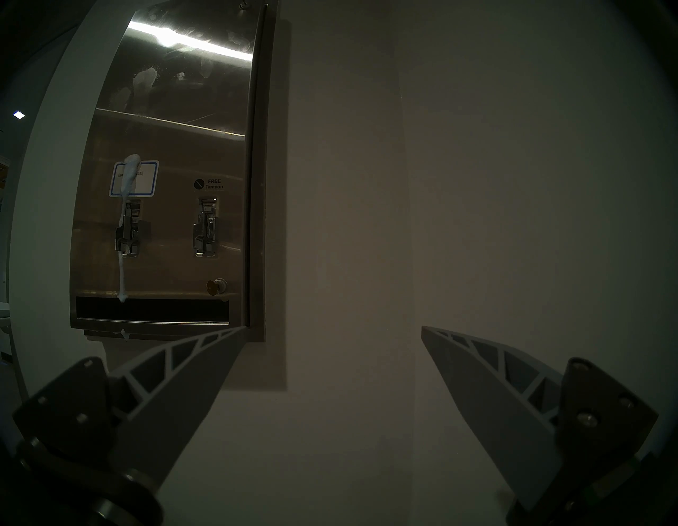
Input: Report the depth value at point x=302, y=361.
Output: 41.2 centimetres
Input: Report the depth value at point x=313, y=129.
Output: 44.5 centimetres
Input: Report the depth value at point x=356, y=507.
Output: 39.1 centimetres
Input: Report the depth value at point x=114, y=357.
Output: 38.8 centimetres
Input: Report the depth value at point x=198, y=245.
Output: 36.1 centimetres
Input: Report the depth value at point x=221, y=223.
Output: 36.6 centimetres
